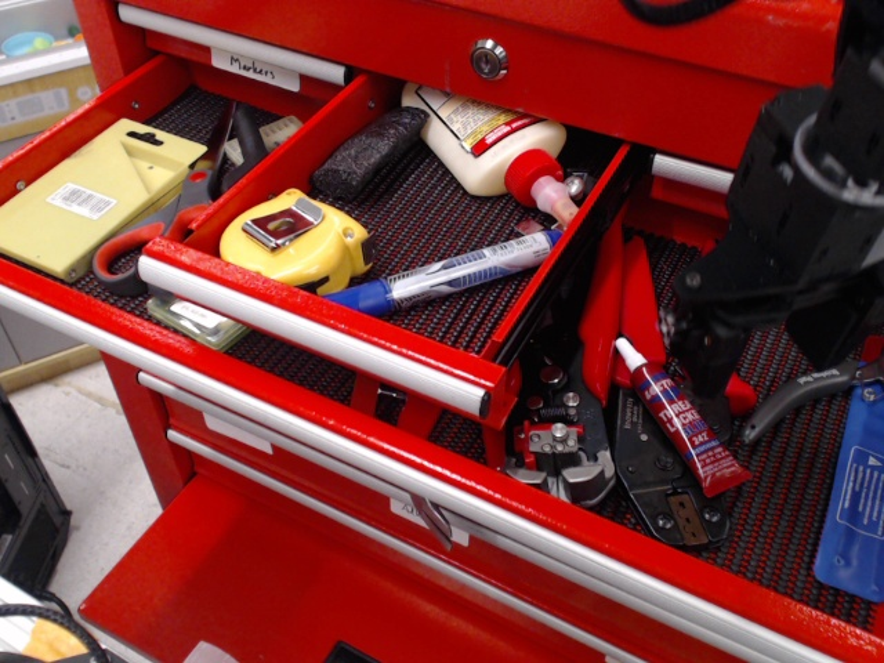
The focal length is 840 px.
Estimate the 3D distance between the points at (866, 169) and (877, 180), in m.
0.004
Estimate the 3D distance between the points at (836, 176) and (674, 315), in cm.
7.1
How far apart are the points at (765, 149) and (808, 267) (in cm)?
4.1
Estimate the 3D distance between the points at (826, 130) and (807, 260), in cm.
4.3
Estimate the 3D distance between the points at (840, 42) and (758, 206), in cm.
6.2
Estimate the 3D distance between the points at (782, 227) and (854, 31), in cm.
6.5
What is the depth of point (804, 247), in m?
0.268
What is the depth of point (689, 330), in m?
0.291
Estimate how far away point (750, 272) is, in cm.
28.2
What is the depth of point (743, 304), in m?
0.297
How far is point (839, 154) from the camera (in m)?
0.246
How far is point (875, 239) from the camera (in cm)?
27.0
